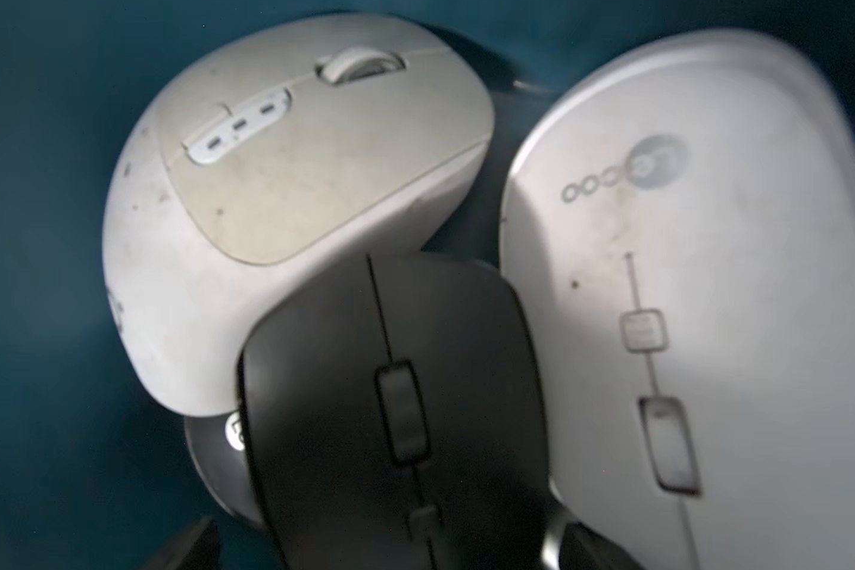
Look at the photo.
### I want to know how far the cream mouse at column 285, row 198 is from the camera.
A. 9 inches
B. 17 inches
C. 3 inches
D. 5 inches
C.

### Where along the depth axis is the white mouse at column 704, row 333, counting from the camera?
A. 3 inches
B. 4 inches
A.

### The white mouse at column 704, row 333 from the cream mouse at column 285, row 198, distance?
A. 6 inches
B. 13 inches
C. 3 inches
C.

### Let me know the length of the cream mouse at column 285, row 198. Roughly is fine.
4 inches

